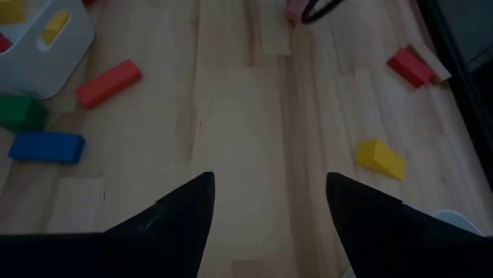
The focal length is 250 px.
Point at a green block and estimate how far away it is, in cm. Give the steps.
Location: (19, 112)
Edges: (24, 96), (24, 130)
Apparent size = 130 - 96 = 34 px
Real size: about 3.6 cm
Depth = focal length * real size / apparent size = 250 * 3.6 / 34 = 26.5 cm
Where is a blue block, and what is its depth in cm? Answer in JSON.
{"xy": [46, 147], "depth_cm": 25.8}
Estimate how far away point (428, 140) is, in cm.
34.3
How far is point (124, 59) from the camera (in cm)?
32.8
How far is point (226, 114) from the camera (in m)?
0.316
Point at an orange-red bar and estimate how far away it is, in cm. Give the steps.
Location: (108, 83)
Edges: (78, 101), (139, 68)
Apparent size = sqrt((139 - 78)^2 + (101 - 68)^2) = 69 px
Real size: about 7.8 cm
Depth = focal length * real size / apparent size = 250 * 7.8 / 69 = 28.3 cm
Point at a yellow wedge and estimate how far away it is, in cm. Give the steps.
Location: (379, 157)
Edges: (357, 148), (404, 165)
Apparent size = sqrt((404 - 357)^2 + (165 - 148)^2) = 50 px
Real size: about 6.4 cm
Depth = focal length * real size / apparent size = 250 * 6.4 / 50 = 32.0 cm
